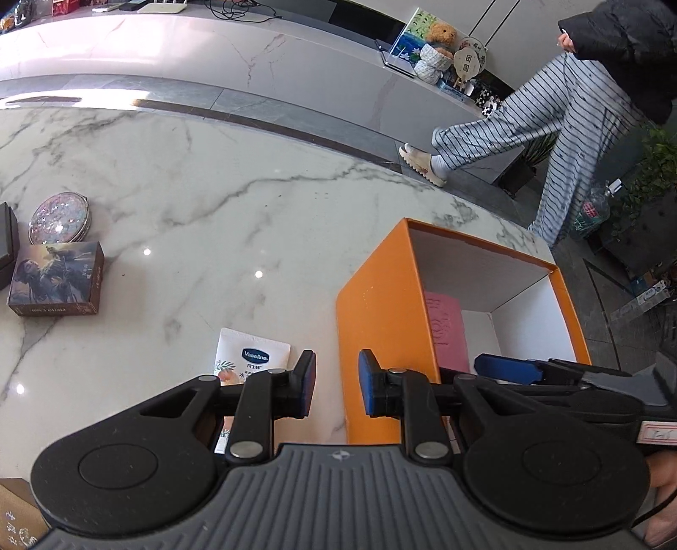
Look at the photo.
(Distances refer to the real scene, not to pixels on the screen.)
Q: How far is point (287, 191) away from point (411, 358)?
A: ~9.3in
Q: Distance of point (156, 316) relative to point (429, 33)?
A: ~55.9in
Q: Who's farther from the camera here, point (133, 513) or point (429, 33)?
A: point (429, 33)
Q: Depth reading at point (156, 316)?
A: ~8.4in
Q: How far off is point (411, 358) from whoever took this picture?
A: ~6.5in
